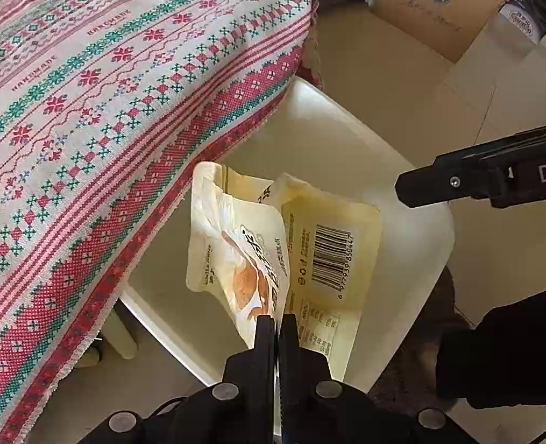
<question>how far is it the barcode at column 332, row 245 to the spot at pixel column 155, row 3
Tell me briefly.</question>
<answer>Just about 0.247 m.</answer>
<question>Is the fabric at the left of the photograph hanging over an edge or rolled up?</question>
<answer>The fabric is hanging over an edge.</answer>
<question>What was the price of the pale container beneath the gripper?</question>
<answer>The price of the container cannot be determined from the photograph.</answer>
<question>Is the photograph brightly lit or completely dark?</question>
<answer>Brightly lit</answer>
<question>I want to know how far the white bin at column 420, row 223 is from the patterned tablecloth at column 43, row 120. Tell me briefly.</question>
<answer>Approximately 0.301 m.</answer>
